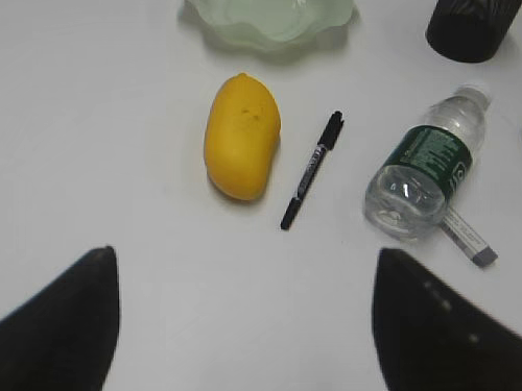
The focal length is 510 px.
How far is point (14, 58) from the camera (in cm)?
55.5
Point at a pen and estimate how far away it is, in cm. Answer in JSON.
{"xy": [327, 142], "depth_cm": 47.8}
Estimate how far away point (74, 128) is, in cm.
49.4
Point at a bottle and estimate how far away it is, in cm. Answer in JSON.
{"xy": [410, 192], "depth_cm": 39.4}
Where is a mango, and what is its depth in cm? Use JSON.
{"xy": [243, 123], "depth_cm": 43.1}
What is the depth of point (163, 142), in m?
0.485
